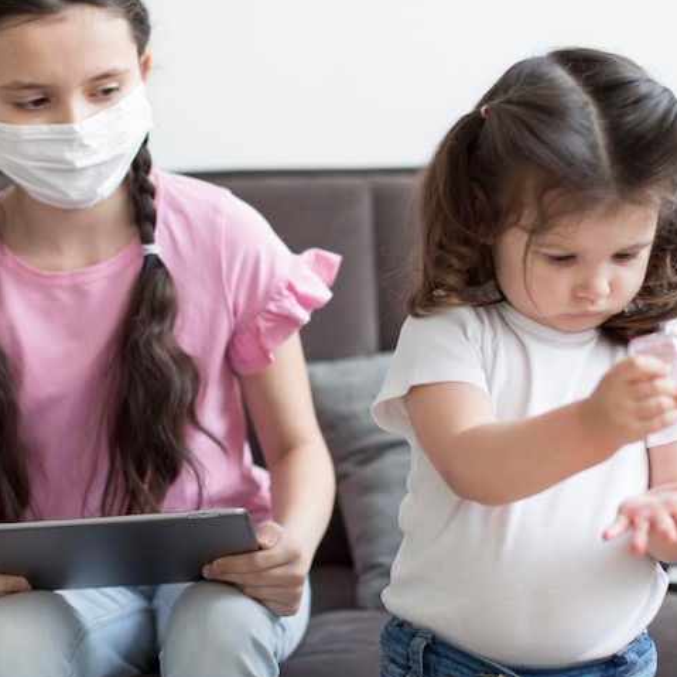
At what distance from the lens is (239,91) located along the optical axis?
2.30 meters

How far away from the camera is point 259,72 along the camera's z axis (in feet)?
7.54

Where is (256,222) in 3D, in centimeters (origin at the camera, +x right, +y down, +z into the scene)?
(-11, -15, 162)

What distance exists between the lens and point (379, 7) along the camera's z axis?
2.29m

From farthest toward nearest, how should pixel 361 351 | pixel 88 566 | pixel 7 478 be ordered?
pixel 361 351 → pixel 7 478 → pixel 88 566

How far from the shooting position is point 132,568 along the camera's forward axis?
1324mm

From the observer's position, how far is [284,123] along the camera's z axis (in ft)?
7.59

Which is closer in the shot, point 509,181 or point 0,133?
point 509,181

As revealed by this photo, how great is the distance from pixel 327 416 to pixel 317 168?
0.46 meters

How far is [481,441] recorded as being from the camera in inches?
41.2

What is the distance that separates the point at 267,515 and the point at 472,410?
0.58 m

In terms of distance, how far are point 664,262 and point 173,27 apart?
135cm

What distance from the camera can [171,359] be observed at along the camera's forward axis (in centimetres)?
151

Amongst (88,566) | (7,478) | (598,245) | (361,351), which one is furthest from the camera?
(361,351)

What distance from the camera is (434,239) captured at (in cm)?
119

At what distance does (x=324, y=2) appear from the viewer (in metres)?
2.29

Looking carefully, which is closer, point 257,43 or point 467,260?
point 467,260

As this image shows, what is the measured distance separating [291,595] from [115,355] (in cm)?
38

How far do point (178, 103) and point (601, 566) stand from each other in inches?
55.9

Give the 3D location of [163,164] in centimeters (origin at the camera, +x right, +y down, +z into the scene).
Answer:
(-32, -32, 231)

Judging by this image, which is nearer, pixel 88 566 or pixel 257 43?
pixel 88 566

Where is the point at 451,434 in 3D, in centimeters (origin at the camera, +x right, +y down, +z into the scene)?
(10, 8, 109)

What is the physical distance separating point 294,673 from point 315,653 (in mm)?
52
